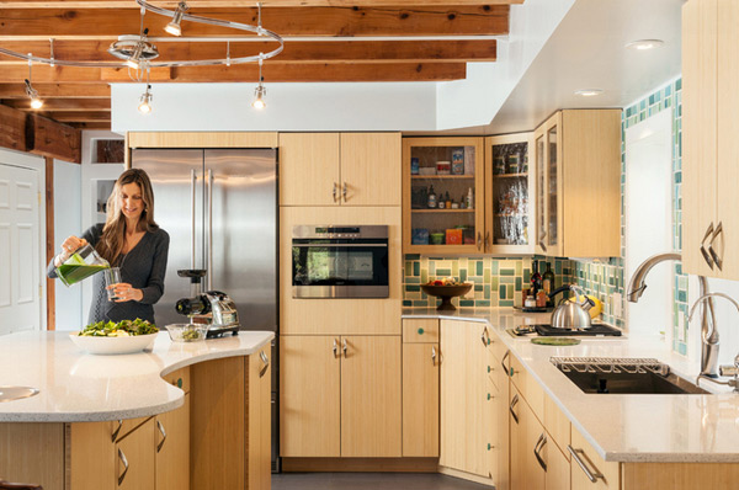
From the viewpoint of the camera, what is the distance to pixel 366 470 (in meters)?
4.89

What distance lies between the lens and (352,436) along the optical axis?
4.81 metres

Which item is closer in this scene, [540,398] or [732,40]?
[732,40]

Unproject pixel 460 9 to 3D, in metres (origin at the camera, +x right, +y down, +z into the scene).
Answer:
(0.40, -1.03, 3.34)

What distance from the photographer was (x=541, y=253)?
454 cm

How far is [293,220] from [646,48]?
2614mm

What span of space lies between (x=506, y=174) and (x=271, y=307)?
1.73 metres

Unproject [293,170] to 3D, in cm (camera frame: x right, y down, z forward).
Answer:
(-48, -47, 480)

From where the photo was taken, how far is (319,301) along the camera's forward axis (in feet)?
15.8

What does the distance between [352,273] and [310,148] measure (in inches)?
32.9

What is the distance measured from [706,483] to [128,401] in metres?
1.48

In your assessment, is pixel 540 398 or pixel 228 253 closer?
pixel 540 398

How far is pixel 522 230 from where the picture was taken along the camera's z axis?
4.81 meters

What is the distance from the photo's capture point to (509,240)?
16.0ft

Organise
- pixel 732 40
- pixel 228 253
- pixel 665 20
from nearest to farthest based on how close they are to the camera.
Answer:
pixel 732 40 < pixel 665 20 < pixel 228 253

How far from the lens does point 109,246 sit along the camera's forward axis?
11.6 ft

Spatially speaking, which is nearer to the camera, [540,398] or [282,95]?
[540,398]

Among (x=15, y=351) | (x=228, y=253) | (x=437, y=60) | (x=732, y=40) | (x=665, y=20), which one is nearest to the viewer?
(x=732, y=40)

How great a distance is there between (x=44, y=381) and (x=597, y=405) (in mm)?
1700

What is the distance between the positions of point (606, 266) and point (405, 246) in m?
1.33

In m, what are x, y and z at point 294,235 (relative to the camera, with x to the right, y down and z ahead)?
(-0.47, -0.06, 4.81)

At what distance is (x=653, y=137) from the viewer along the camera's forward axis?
364 centimetres

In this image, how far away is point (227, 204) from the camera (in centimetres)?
478
